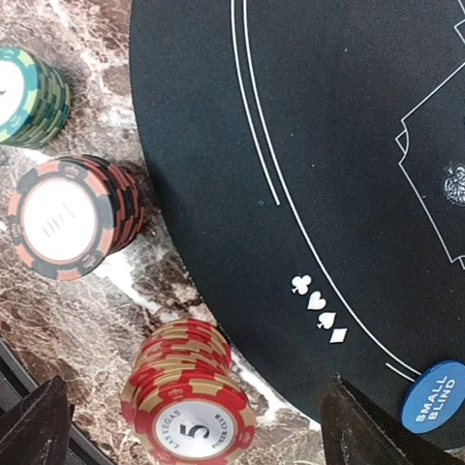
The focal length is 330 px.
Question: Distance and direction, both horizontal and vertical, from the gripper's aim to the blue button at column 437, row 394? Answer in inches. Tell me briefly.
Answer: Shift it 5.3 inches to the right and 2.1 inches down.

Question: How far forward is the blue button at column 437, row 394, measured from the fingertips along where the gripper points? Answer in inches. Tell me briefly.
Answer: 0.9 inches.

